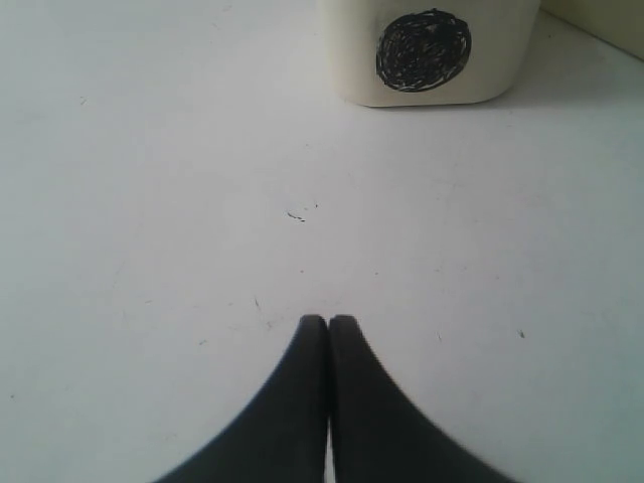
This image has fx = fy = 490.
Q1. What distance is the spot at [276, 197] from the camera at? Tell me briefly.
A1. 333 mm from the camera.

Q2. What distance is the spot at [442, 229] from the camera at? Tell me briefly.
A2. 305 mm from the camera.

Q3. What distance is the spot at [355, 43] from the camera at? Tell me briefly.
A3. 313 mm from the camera.

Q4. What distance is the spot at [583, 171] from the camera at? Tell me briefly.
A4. 325 mm from the camera.

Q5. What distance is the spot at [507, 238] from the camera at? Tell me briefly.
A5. 297 mm from the camera.

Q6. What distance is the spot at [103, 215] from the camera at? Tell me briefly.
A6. 337 mm from the camera.

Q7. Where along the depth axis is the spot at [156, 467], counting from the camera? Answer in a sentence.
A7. It's roughly 231 mm from the lens.

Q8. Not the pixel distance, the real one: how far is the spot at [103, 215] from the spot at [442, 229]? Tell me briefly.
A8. Looks like 224 mm.

